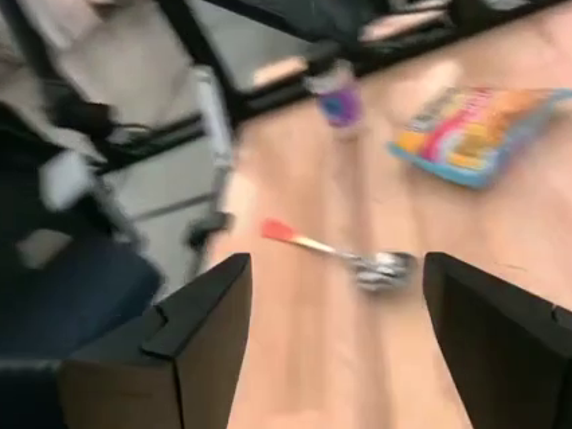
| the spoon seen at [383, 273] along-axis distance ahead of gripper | 19.9 cm |
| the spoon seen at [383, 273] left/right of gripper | right |
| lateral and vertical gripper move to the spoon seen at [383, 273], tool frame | right by 5.8 cm, down by 12.0 cm |
